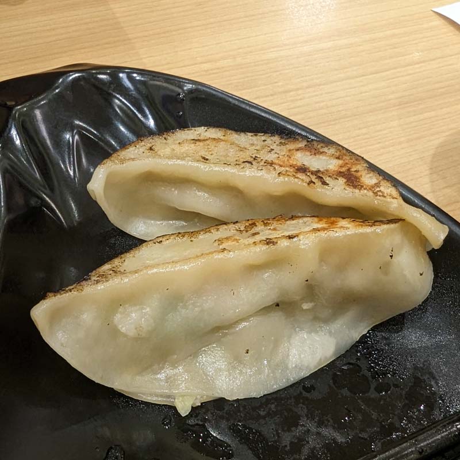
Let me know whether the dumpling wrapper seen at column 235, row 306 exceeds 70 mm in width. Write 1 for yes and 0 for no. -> 0
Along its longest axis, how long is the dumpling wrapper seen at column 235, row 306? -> 85 mm
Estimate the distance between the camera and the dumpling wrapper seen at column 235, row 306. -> 173 mm
